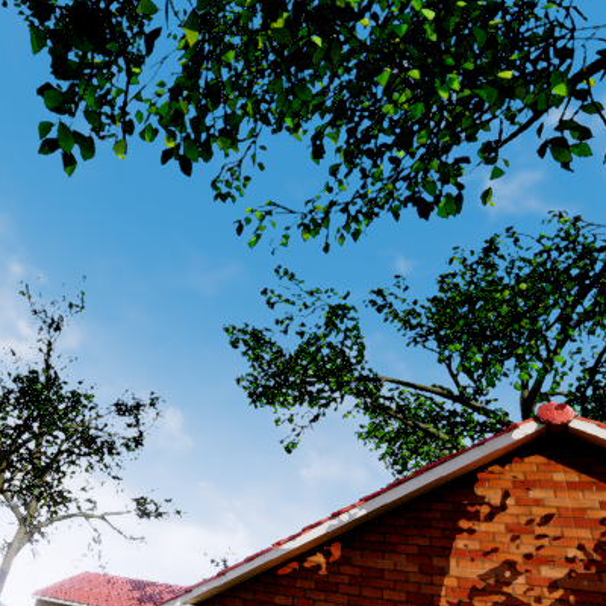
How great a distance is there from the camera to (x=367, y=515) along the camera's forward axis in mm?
7109

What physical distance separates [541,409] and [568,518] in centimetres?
146

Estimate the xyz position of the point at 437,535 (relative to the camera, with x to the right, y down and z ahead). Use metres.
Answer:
(1.81, 3.28, 6.88)

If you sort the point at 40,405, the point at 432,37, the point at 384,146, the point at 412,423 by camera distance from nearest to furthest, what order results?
1. the point at 384,146
2. the point at 432,37
3. the point at 412,423
4. the point at 40,405

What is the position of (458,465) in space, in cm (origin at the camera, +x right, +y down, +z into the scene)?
(215, 236, 718)

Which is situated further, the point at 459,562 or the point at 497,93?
the point at 459,562

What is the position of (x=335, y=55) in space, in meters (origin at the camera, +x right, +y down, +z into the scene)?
(0.12, -1.15, 2.42)

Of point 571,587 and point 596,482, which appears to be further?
point 596,482

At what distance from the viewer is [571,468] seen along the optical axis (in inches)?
278

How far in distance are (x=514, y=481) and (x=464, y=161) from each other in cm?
603

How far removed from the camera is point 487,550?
660 centimetres

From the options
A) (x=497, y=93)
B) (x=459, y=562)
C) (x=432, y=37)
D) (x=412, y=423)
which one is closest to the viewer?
(x=497, y=93)

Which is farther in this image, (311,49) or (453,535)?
(453,535)

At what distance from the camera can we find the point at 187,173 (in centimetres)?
266

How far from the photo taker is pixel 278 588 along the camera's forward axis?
22.6ft

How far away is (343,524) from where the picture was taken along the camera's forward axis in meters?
7.02

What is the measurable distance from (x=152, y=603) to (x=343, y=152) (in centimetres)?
4081

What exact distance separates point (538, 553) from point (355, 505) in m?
2.32

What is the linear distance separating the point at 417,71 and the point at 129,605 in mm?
42619

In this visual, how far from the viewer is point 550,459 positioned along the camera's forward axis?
23.7 ft

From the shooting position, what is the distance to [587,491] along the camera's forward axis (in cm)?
682

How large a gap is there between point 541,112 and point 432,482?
17.2 feet

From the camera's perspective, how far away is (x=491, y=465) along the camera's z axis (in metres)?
7.36
